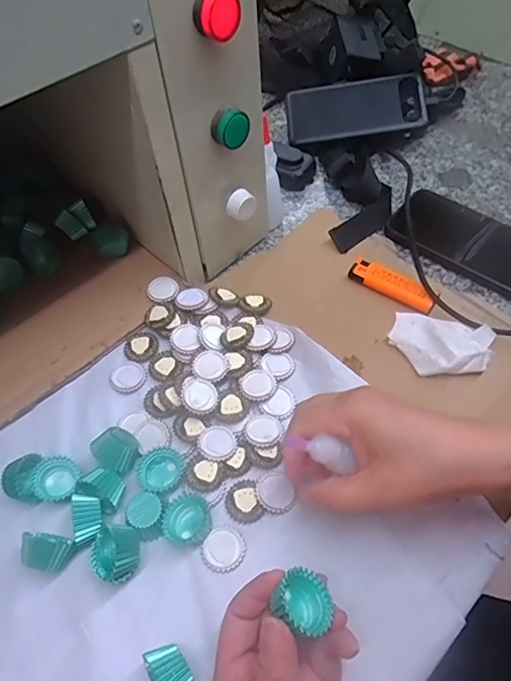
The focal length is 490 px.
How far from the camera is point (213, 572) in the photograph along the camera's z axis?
317 mm

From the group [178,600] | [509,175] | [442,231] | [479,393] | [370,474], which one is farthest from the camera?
[509,175]

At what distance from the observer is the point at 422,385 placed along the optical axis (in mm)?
389

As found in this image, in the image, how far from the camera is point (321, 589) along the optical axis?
26.7cm

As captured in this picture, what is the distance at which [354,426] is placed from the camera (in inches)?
11.01

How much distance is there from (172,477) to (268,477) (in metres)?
0.068

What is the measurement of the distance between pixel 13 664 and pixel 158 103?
14.15 inches

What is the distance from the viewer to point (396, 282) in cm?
44.2

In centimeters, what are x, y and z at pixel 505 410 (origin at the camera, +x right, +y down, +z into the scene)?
(19.3, 5.4, 38.1)

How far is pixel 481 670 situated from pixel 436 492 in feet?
0.537

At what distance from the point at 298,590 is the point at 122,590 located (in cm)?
12.2

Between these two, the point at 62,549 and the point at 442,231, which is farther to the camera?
the point at 442,231

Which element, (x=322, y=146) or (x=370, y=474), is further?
(x=322, y=146)

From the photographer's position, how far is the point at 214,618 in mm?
304

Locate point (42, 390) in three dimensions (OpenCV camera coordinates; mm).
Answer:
(-170, 40, 394)

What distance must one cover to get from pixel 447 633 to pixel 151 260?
37.1cm

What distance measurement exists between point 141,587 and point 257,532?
8.1 centimetres

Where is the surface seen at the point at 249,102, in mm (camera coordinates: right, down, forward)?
(-4, -185, 383)

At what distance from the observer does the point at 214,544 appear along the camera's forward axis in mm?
326

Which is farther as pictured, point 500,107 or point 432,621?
point 500,107

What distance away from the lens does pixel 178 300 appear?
1.412ft

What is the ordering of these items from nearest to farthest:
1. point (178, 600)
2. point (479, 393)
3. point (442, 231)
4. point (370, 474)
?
point (370, 474) → point (178, 600) → point (479, 393) → point (442, 231)

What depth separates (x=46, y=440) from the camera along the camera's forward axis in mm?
376
